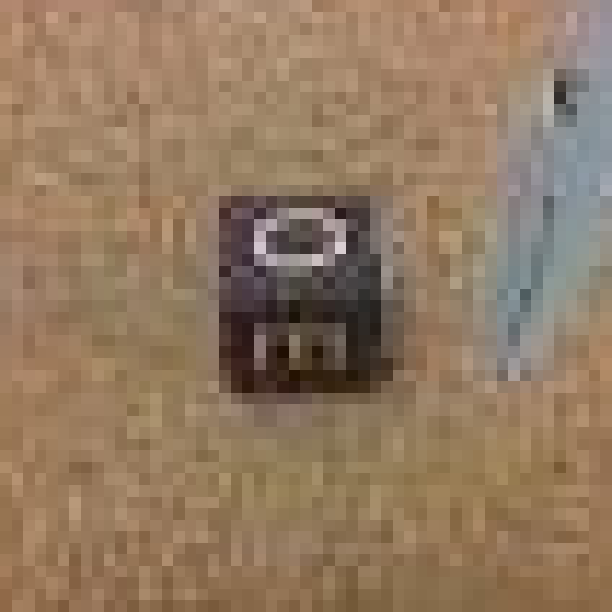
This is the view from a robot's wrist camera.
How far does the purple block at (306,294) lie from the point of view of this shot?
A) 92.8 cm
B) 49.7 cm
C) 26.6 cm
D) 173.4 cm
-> C) 26.6 cm
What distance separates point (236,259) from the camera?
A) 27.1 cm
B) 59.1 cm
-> A) 27.1 cm
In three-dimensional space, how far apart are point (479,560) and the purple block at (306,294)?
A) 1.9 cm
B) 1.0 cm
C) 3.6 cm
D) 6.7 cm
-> D) 6.7 cm
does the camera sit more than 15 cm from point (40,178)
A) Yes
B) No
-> A) Yes
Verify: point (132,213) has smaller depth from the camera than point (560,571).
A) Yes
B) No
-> B) No
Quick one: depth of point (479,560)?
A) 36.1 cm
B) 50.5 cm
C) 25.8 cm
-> C) 25.8 cm
